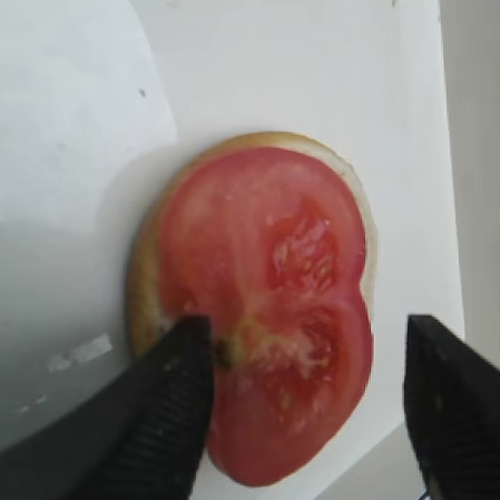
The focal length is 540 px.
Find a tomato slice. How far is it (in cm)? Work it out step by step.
Position in the image: (266, 305)
Edge pixels: (254, 148), (277, 480)
Size in the image = √((277 − 254)² + (480 − 148)²) = 333 px
True size ≈ 8.9 cm
Distance = focal length × true size ÷ size in the image = 540 × 8.9 ÷ 333 = 14.4 cm
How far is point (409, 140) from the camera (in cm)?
21.0
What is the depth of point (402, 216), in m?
0.213
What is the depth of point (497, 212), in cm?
22.7
